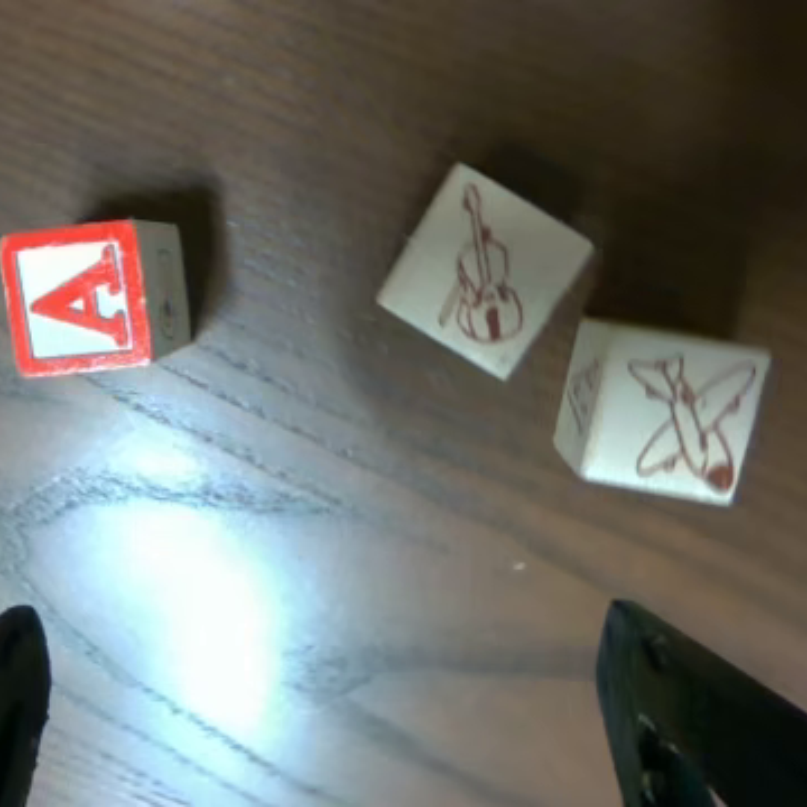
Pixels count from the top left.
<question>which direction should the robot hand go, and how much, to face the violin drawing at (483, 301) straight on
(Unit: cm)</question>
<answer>Move the gripper 3.3 cm right and 3.1 cm up.</answer>
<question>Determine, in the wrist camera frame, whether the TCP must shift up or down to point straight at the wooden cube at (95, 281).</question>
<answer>Needs to go up.</answer>
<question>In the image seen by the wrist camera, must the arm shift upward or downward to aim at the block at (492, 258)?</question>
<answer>Go up to aim at the block at (492, 258).</answer>
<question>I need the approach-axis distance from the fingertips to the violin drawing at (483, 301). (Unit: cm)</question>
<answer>Looks like 6.2 cm.</answer>
